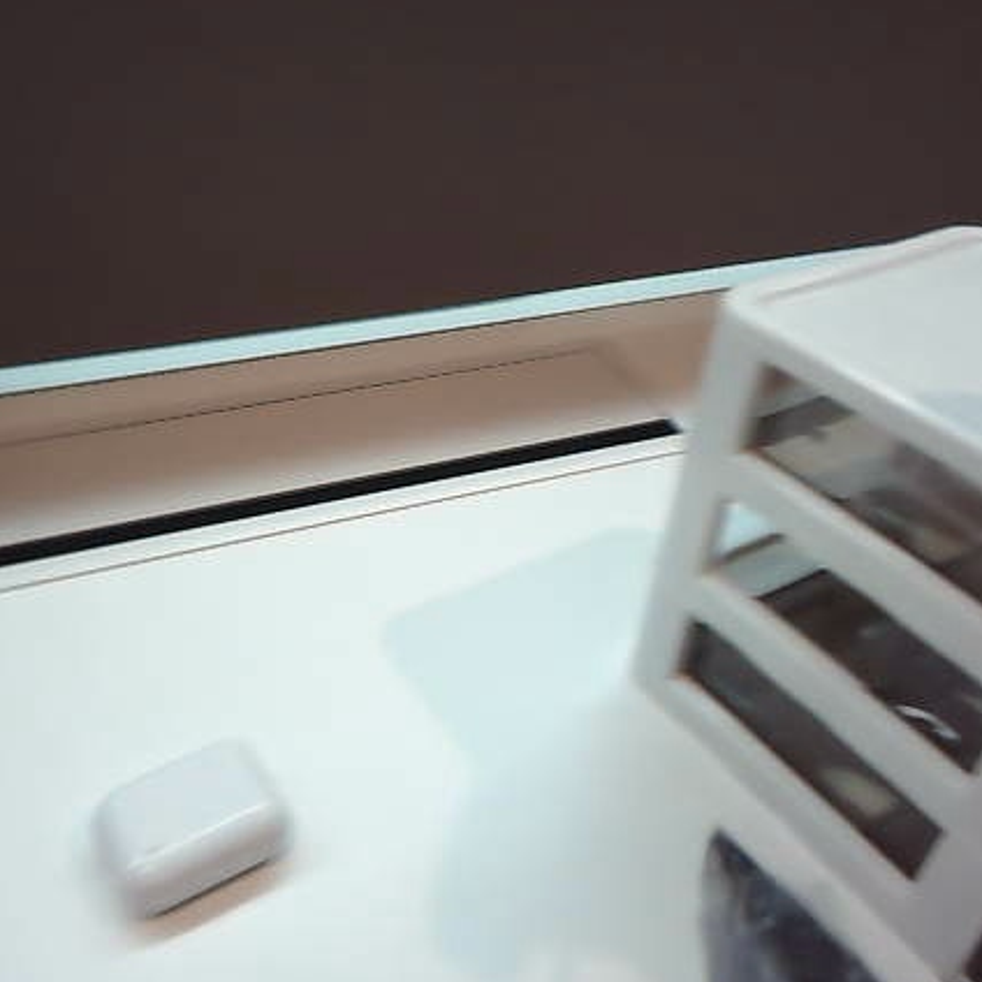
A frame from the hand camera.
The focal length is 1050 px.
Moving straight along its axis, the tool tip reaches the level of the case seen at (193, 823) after 161 mm.
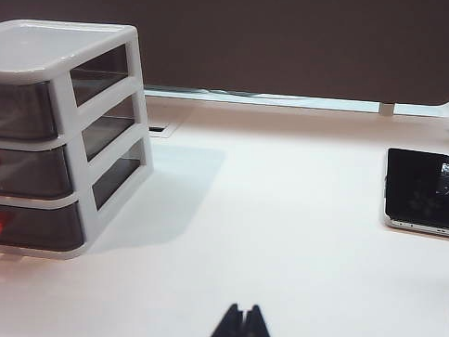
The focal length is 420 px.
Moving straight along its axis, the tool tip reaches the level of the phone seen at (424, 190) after 306 mm.
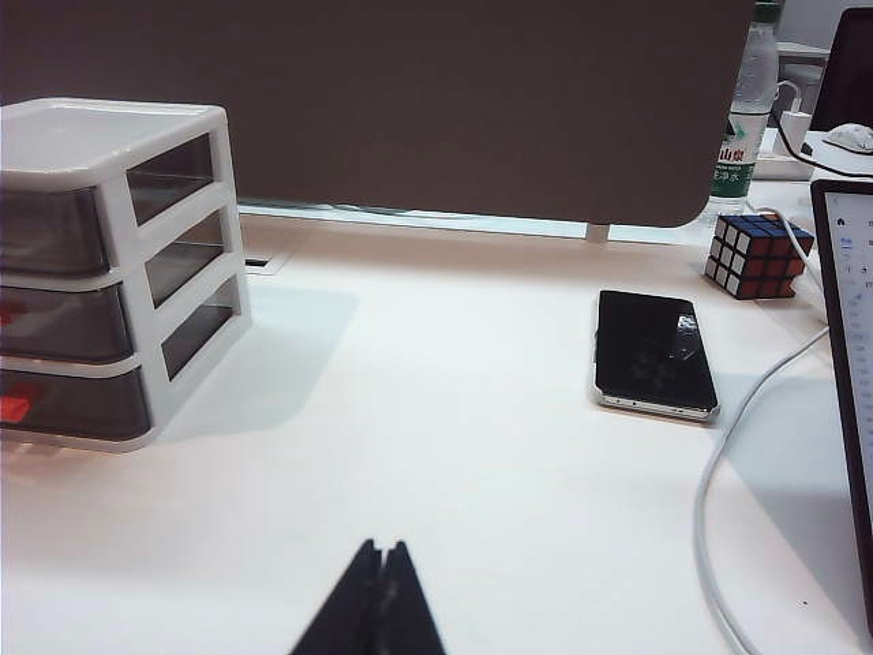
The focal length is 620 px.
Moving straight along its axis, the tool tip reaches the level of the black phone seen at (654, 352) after 312 mm.
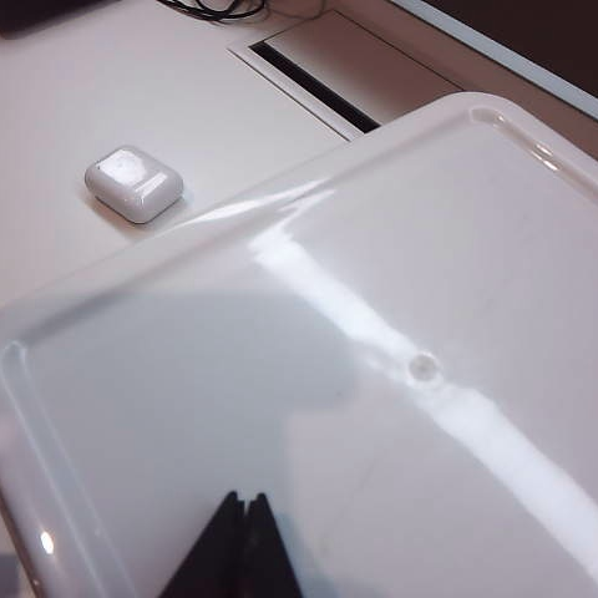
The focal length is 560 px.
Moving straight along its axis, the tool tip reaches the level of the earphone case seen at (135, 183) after 268 mm.
